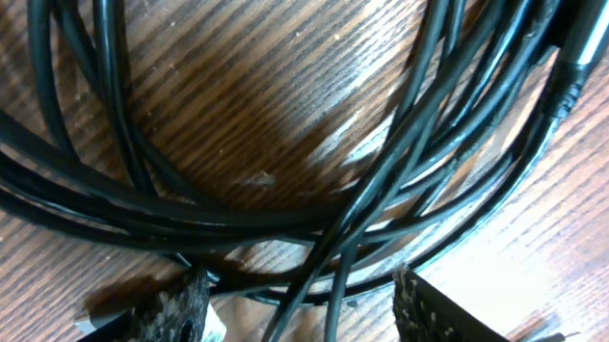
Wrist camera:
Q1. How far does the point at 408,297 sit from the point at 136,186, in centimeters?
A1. 7.9 cm

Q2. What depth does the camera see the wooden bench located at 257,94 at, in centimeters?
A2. 8.3 cm

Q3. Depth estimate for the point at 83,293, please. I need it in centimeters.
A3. 9.8 cm

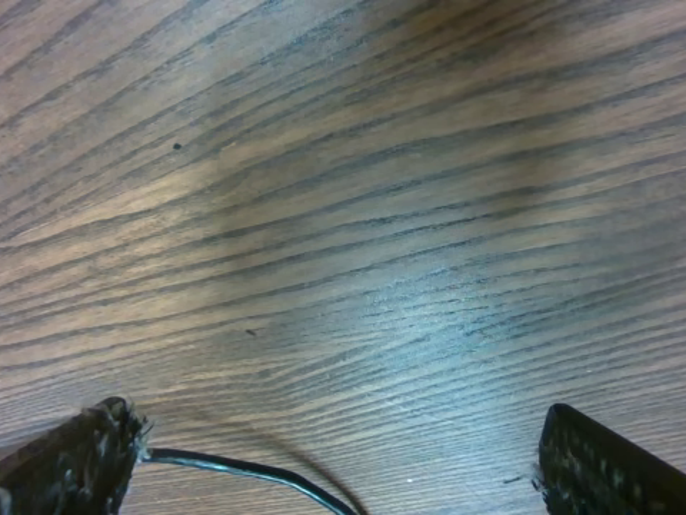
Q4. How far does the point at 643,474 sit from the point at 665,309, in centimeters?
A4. 8.2 cm

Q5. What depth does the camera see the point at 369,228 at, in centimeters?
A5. 12.8 cm

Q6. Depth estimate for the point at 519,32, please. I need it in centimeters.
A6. 10.0 cm

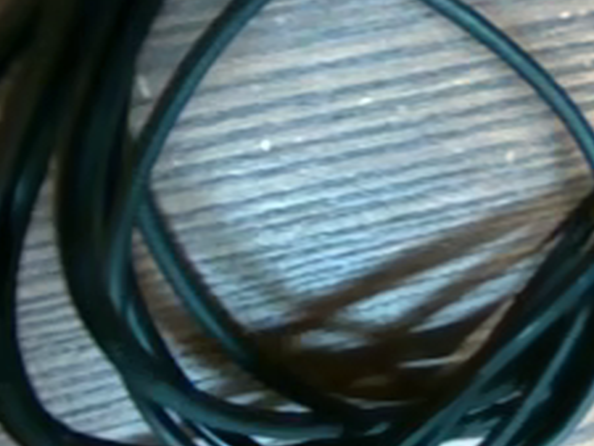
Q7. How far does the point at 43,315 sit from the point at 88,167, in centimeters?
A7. 3.3 cm

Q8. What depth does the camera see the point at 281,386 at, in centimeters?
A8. 15.4 cm

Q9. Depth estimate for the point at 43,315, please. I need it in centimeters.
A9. 14.7 cm

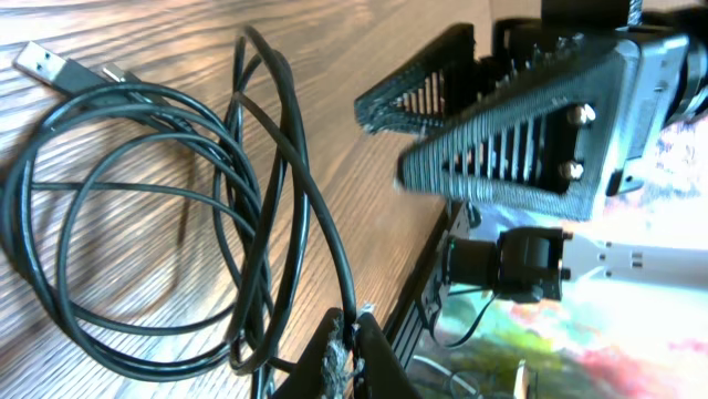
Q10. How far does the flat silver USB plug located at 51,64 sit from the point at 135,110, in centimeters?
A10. 3.5 cm

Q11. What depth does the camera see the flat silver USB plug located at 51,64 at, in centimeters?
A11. 15.3 cm

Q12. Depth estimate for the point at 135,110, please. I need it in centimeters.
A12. 16.7 cm

